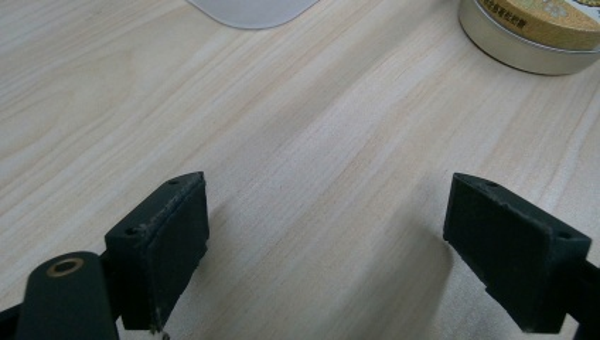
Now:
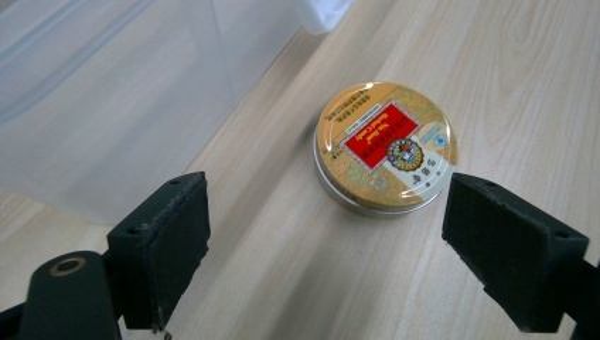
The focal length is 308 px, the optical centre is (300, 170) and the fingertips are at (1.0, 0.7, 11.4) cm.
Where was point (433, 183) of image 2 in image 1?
out of view
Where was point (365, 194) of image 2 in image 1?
[541, 16]
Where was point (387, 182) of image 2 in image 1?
[565, 11]
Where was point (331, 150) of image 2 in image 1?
out of view
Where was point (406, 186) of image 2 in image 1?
[590, 17]
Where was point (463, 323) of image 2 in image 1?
out of view
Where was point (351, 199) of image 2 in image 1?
[516, 27]
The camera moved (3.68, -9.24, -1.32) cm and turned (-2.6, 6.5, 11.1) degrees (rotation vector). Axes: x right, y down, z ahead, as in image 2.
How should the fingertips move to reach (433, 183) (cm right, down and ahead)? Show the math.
In image 1: out of view, so can't triangulate
Depth by eye ≈ 14.3 cm
Right of the camera = (x - centre x) * depth / focal length = (433 - 300) * 14.3 / 308 = 6.2 cm
Down from the camera = (y - centre y) * depth / focal length = (183 - 170) * 14.3 / 308 = 0.6 cm
Offset = (right, down, depth) - fingertips = (6.2, 0.6, 14.3) - (1.0, 0.7, 11.4) = (5.2, -0.1, 2.9) cm
Between the fingers? no
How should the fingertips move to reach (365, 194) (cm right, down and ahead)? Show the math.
In image 1: (541, 16)
Lens distortion: small
Without the rotation = (541, 16) rotated by (2.6, -6.5, -11.1) degrees = (462, -29)
Parallax in y = -29 - 194 = -223 px
Pixels from centre = -29 - 170 = -199 px
Depth = (focal length * move down - pixels from centre * move ahead) / parallax = (308 * (-9.24) - (-199) * (-1.32)) / (-223) = (-2845.92 - 262.68) / (-223) = -3108.6 / (-223) = 13.9 cm
Right of the camera = (x - centre x) * depth / focal length = (365 - 300) * 13.9 / 308 = 2.9 cm
Down from the camera = (y - centre y) * depth / focal length = (194 - 170) * 13.9 / 308 = 1.1 cm
Offset = (right, down, depth) - fingertips = (2.9, 1.1, 13.9) - (1.0, 0.7, 11.4) = (1.9, 0.4, 2.5) cm
Between the fingers? no
